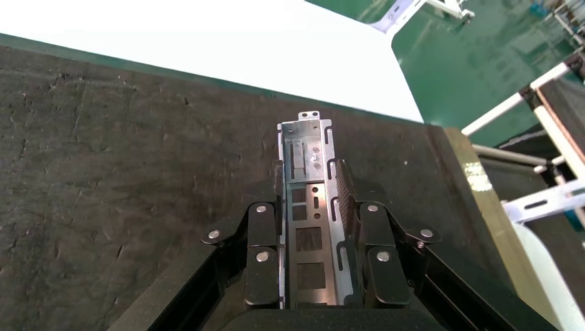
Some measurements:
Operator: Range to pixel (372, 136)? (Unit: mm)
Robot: 267 mm
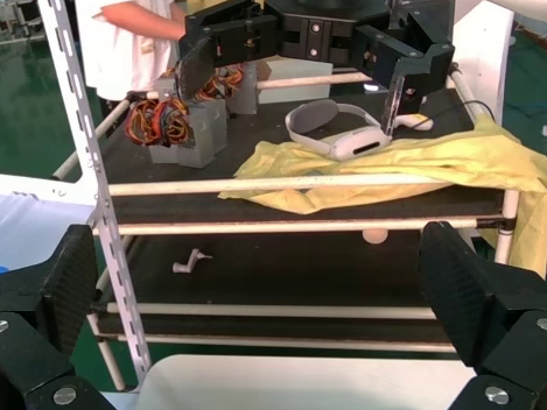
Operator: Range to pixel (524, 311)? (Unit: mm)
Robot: 114 mm
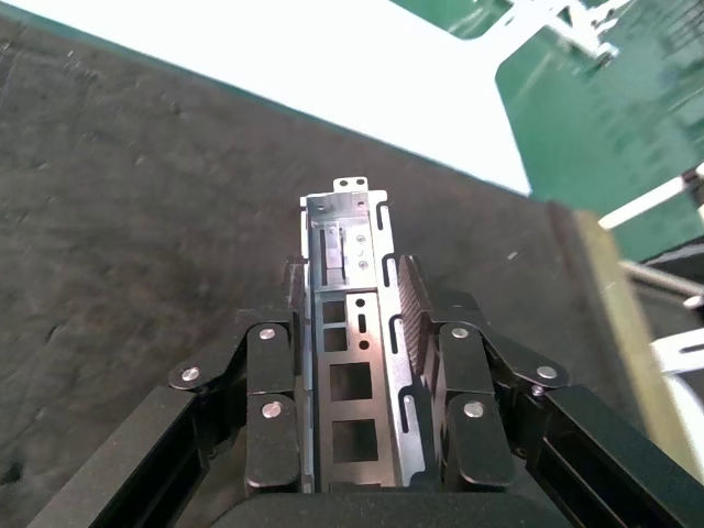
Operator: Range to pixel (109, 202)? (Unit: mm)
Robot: 159 mm
